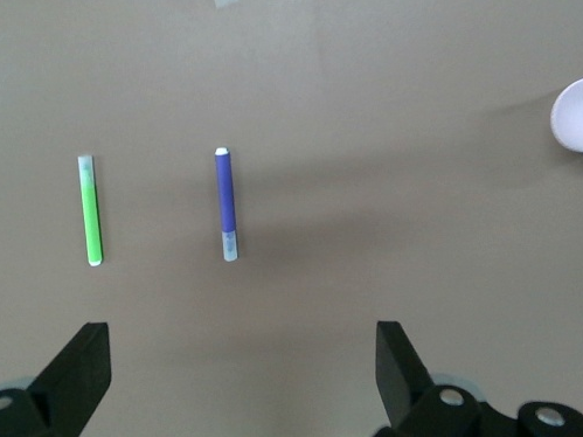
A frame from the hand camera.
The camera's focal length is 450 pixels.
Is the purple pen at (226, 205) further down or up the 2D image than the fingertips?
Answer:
up
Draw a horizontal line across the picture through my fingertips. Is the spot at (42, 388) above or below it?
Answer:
below
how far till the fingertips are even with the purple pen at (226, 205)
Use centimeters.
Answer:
35.3 cm
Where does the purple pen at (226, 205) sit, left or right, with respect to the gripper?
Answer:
left
